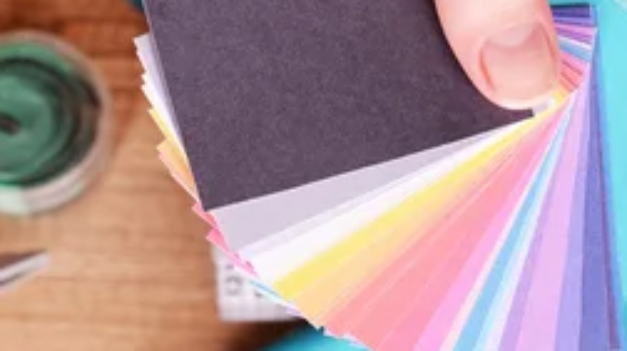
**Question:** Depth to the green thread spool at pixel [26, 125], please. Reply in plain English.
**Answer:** Measured from the camera, the green thread spool at pixel [26, 125] is 0.619 m away.

